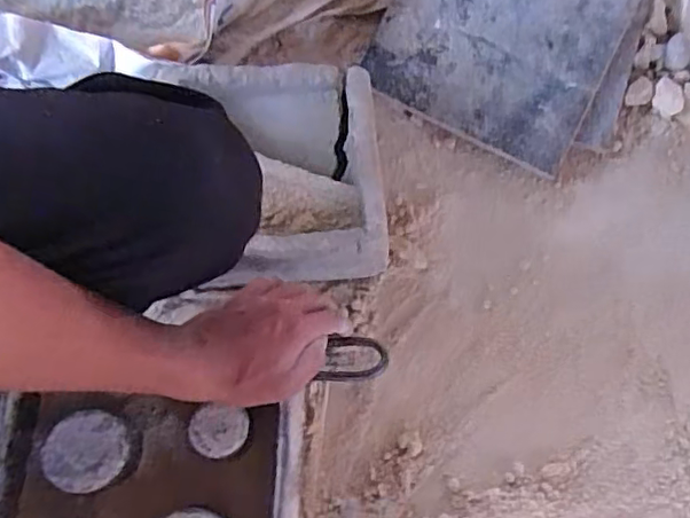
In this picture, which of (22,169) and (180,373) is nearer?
(22,169)

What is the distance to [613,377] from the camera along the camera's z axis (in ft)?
2.068

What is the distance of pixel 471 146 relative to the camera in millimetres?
708

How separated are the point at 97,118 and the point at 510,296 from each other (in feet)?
1.384

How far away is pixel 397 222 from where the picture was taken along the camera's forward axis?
685 millimetres

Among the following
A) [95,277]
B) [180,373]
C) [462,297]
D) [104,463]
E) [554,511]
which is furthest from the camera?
[462,297]

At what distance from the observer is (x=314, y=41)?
2.528 ft

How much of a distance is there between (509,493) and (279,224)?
331mm

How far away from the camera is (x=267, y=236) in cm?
58.8

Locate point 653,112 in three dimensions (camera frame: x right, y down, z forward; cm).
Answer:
(35.7, -16.8, 70.4)

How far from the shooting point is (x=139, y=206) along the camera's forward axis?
40.1cm

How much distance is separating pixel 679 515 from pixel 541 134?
0.407 meters

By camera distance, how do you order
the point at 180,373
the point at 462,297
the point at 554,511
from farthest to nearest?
the point at 462,297, the point at 554,511, the point at 180,373

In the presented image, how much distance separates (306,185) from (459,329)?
0.692ft

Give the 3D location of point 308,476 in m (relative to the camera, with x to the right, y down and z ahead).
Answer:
(-0.028, 0.193, 0.593)

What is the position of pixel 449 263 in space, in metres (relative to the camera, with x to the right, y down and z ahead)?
(0.113, 0.004, 0.674)

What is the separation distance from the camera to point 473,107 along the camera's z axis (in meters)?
0.701

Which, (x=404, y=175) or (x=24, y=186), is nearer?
(x=24, y=186)

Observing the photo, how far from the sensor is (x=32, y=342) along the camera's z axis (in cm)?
34.1

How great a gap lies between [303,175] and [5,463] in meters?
0.324

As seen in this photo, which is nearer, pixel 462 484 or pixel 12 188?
pixel 12 188

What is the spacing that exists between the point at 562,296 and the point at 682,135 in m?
0.247

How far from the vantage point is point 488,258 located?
2.212 feet
